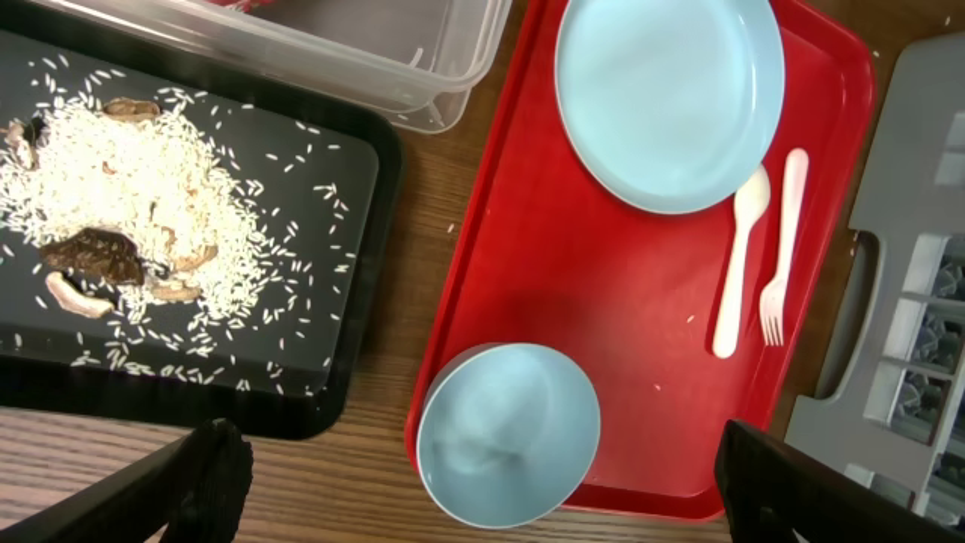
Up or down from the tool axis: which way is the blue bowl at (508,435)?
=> down
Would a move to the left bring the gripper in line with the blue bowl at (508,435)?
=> no
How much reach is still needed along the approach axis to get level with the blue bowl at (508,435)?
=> 0.191 m
